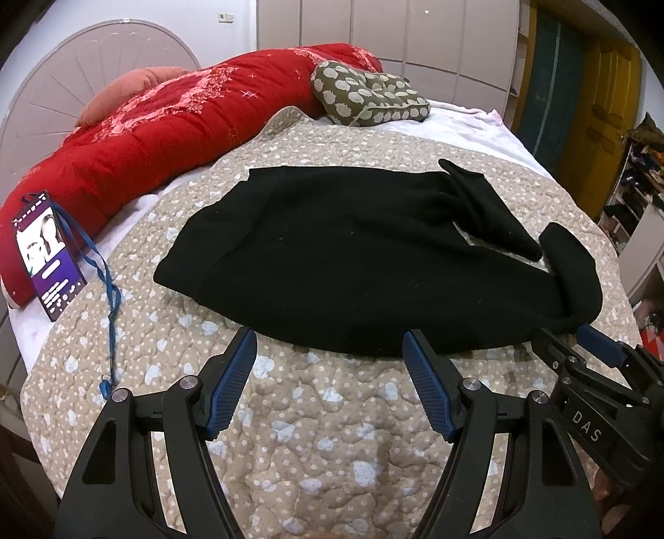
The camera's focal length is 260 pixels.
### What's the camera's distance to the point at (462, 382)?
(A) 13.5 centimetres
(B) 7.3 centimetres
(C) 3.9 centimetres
B

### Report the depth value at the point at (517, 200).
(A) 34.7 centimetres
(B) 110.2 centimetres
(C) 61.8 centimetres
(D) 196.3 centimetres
A

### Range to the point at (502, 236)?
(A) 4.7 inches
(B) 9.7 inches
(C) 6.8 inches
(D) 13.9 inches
B

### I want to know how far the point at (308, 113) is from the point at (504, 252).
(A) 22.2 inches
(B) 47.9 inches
A

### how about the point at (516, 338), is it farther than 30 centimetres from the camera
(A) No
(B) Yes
A

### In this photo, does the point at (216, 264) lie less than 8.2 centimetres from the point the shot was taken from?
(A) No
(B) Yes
A

